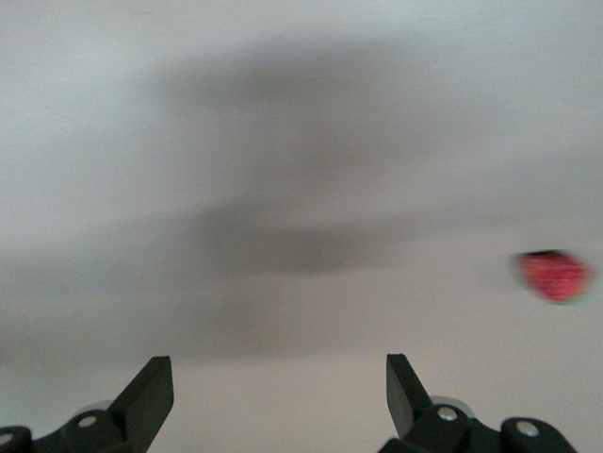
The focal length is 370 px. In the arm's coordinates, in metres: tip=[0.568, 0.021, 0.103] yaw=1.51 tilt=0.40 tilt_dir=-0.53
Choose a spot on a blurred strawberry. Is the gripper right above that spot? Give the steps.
Blurred strawberry: pixel (555, 275)
Going straight down, the gripper lands at: (315, 242)
Offset right in the picture ≈ 0.152 m
Offset up in the picture ≈ -0.002 m
Picture right, in the arm's axes = (cos(yaw), sin(yaw)) = (cos(1.51), sin(1.51)) = (0.061, 0.998)
Picture up, in the arm's axes = (-sin(yaw), cos(yaw)) = (-0.998, 0.061)
Move = offset right × picture right + offset up × picture up = 0.152 × (0.061, 0.998) + (-0.002) × (-0.998, 0.061) = (0.011, 0.152) m
Target = tip + move = (0.568, 0.021) + (0.011, 0.152) = (0.579, 0.173) m
Length of the move = √(0.011² + 0.152²) = 0.152 m
Lined up (within 0.02 m)? 0.152 ≥ 0.02, so no
